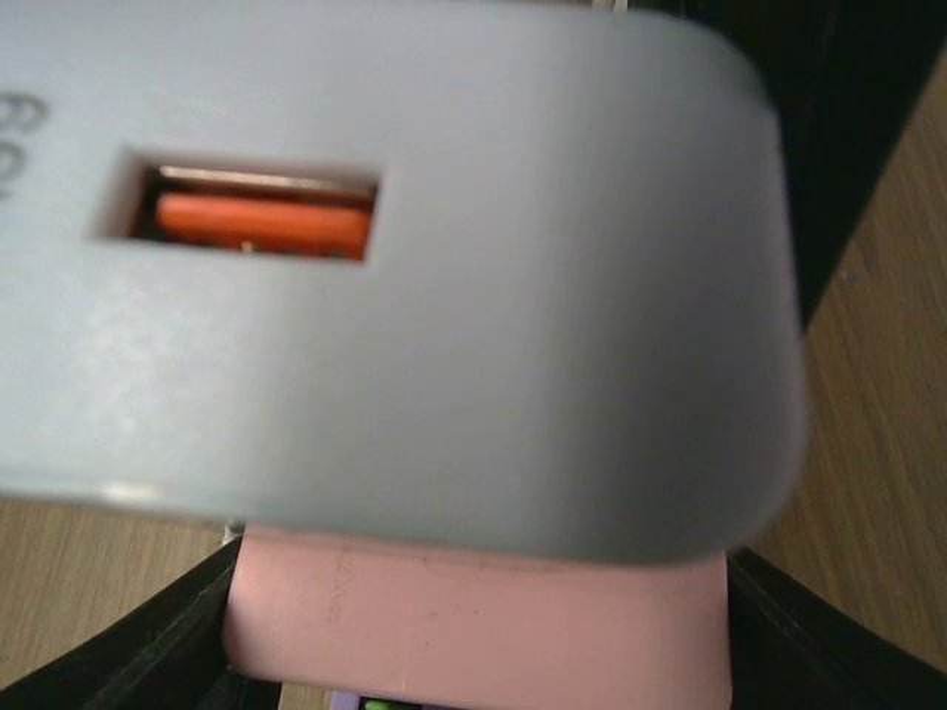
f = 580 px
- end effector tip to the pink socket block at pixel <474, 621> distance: 0.024 metres.
